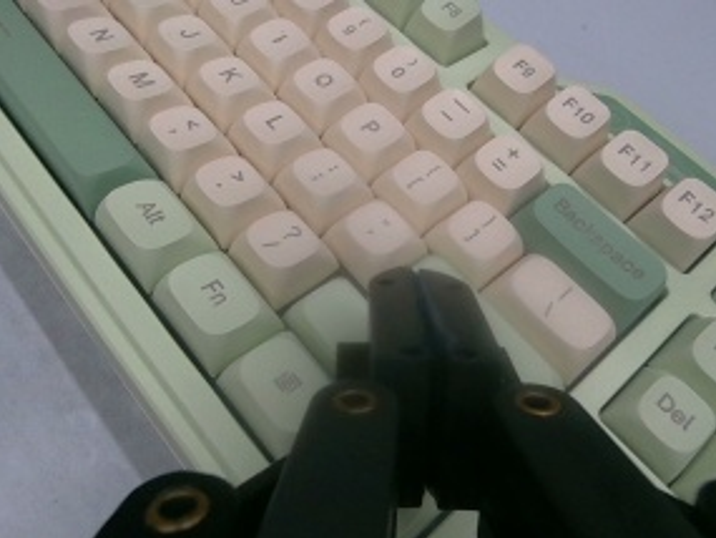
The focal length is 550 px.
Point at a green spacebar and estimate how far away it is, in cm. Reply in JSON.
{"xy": [89, 157], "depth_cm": 11.8}
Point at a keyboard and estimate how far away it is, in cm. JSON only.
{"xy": [237, 152], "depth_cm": 13.2}
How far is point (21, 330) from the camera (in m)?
0.125
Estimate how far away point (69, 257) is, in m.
0.115
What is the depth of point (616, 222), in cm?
13.5
